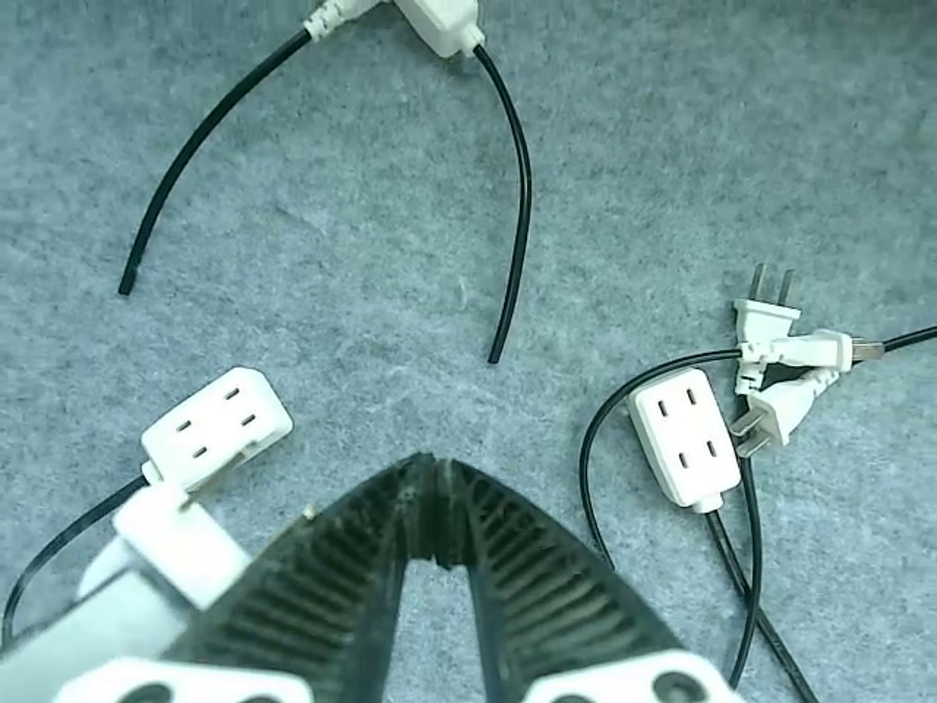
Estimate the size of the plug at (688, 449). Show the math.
True span ~ 5.9 cm
Opposite edges: (661, 376), (712, 511)
Span in the image = sqrt((712 - 661)**2 + (511 - 376)**2) = 144 px
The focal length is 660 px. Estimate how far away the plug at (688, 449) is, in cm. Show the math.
Depth = focal length * true span / span in the image = 660 * 5.9 / 144 = 27.0 cm
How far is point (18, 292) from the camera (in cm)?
26.9
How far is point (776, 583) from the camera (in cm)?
27.4
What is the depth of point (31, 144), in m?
0.270
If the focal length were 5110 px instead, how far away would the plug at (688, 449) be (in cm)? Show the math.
Depth = focal length * true span / span in the image = 5110 * 5.9 / 144 = 209.4 cm
